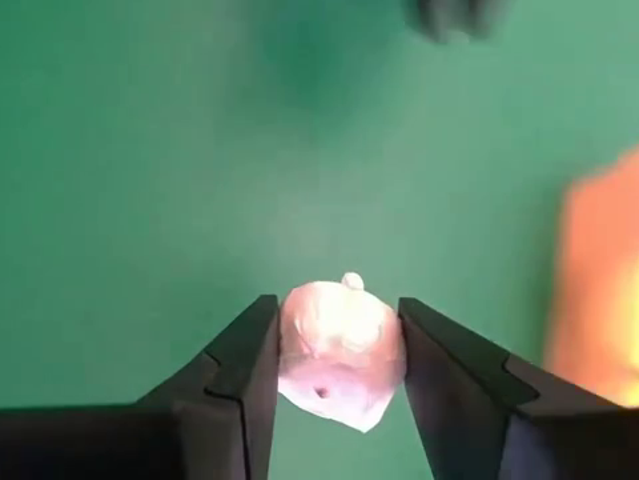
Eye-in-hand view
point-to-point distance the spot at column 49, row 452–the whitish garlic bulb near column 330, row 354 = 0.063 metres
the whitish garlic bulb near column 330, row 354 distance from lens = 0.092 metres
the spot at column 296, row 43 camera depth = 0.268 metres
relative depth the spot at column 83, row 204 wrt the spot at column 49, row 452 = 0.196 metres
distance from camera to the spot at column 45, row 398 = 0.217 metres
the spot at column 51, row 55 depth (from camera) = 0.235 metres
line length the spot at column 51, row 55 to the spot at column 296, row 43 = 0.142 metres
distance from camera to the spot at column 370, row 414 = 0.100 metres
